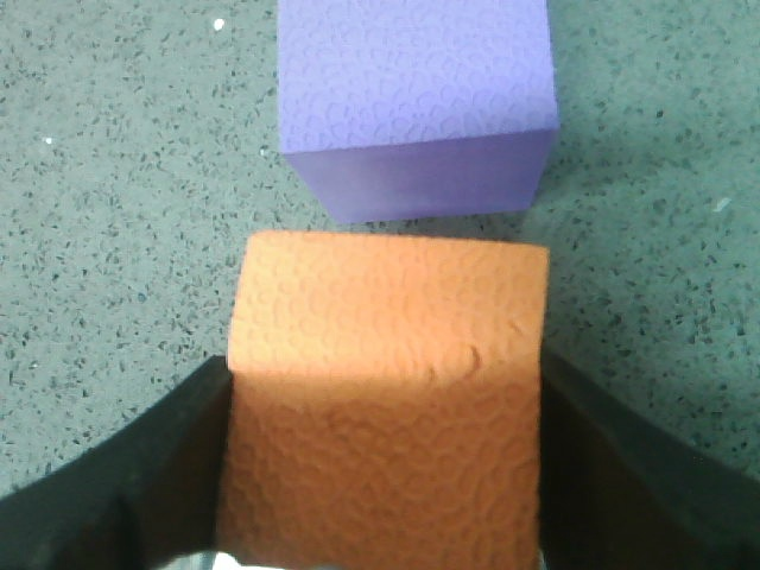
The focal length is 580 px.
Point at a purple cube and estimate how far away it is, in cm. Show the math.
Pixel: (418, 103)
Edge pixels: (279, 111), (556, 111)
Size in pixels = 556 - 279 = 277 px
Real size ~ 6.0 cm
Depth = focal length * real size / size in pixels = 580 * 6.0 / 277 = 12.6 cm
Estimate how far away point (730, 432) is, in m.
0.158
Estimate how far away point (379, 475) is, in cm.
9.7
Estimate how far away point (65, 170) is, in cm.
20.8
